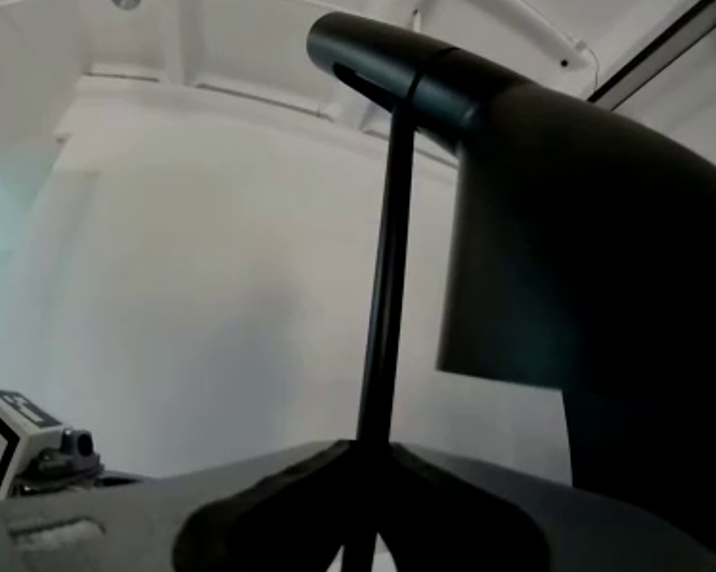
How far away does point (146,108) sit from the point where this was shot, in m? The camera is 1.856 meters from point (146,108).
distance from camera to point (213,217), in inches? Roughly 66.1 inches.
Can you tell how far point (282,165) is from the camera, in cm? I'd say 201.2 centimeters.
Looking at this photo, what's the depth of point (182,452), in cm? It's 112.9 centimeters away.
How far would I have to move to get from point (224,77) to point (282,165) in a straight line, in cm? Best guess: 105.1 centimeters.
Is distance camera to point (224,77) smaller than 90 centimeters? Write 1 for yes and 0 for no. 0
